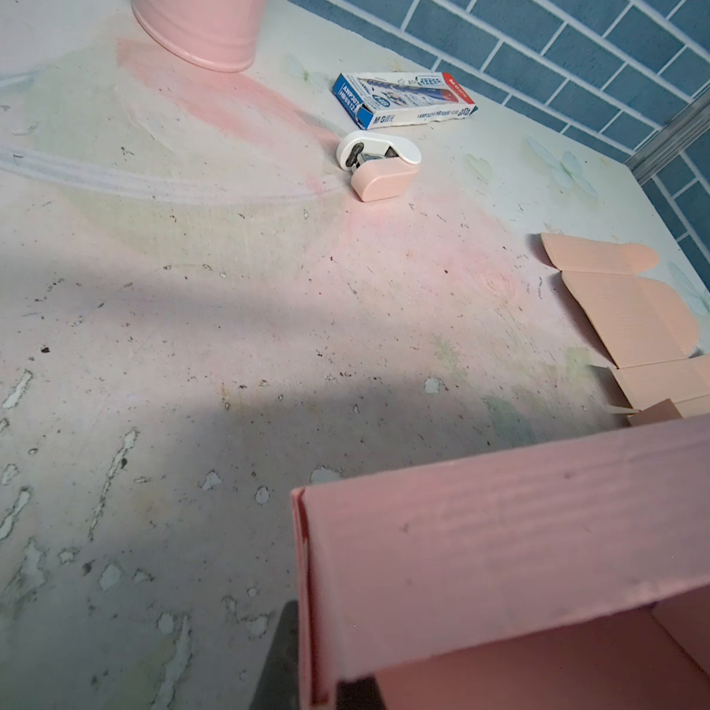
The gap from the gripper tips to the paper box at column 668, row 519 is around 0.080 m.
The planar move that aligns the end effector with the pink pencil bucket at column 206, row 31 is 0.070 m left and 0.172 m up.
Only counting the approach direction, the pink pencil bucket is forward of the fingertip plane by 0.298 m.
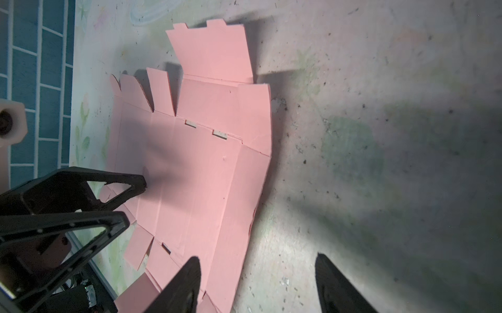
The gap from the gripper tips to the pink paper box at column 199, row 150 is around 0.123 m.
